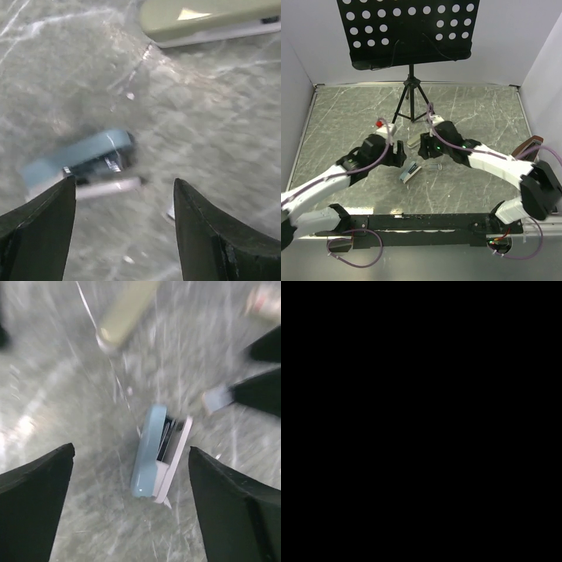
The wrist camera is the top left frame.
how far to the stapler @ x=78, y=162 from the fingertips
Answer in m. Reply in plain English.
That's about 0.112 meters.
